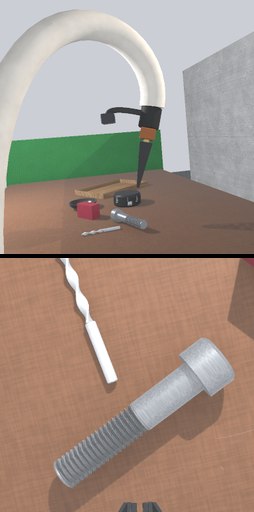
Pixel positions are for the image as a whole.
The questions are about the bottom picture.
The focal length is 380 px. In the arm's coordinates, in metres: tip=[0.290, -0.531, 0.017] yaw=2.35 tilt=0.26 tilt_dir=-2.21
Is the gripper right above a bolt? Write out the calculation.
Bolt: at (148, 410)
Going straight down, the gripper lands at: (144, 456)
Offset right in the picture ≈ 0.004 m
Offset up in the picture ≈ 0.033 m
Picture right, in the arm's axes = (cos(yaw), sin(yaw)) = (cos(2.35), sin(2.35)) = (-0.703, 0.711)
Picture up, in the arm's axes = (-sin(yaw), cos(yaw)) = (-0.711, -0.703)
Move = offset right · picture right + offset up · picture up = 0.004 · (-0.703, 0.711) + 0.033 · (-0.711, -0.703) = (-0.026, -0.020) m
Target = tip + move = (0.290, -0.531) + (-0.026, -0.020) = (0.264, -0.551) m
Distance to move = √((-0.026)² + (-0.020)²) = 0.033 m
Lined up (within 0.02 m)? 0.033 ≥ 0.02, so no
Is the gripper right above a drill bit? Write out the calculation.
Drill bit: at (90, 325)
Going straight down, the gripper lands at: (144, 456)
Offset right in the picture ≈ -0.031 m
Offset up in the picture ≈ 0.084 m
Picture right, in the arm's axes = (cos(yaw), sin(yaw)) = (cos(2.35), sin(2.35)) = (-0.703, 0.711)
Picture up, in the arm's axes = (-sin(yaw), cos(yaw)) = (-0.711, -0.703)
Move = offset right · picture right + offset up · picture up = -0.031 · (-0.703, 0.711) + 0.084 · (-0.711, -0.703) = (-0.038, -0.081) m
Target = tip + move = (0.290, -0.531) + (-0.038, -0.081) = (0.252, -0.612) m
Distance to move = √((-0.038)² + (-0.081)²) = 0.089 m
Lined up (within 0.02 m)? 0.089 ≥ 0.02, so no
